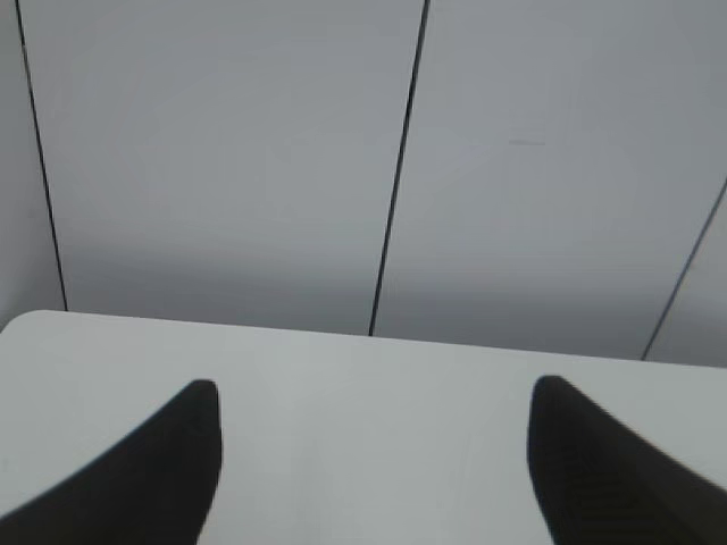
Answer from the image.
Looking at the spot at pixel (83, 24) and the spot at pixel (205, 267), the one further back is the spot at pixel (205, 267).
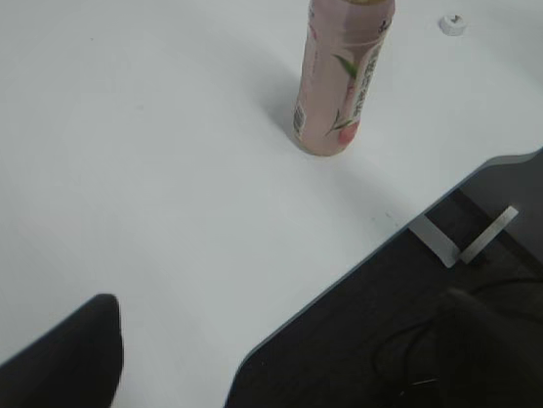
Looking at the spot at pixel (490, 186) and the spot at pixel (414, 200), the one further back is the spot at pixel (490, 186).
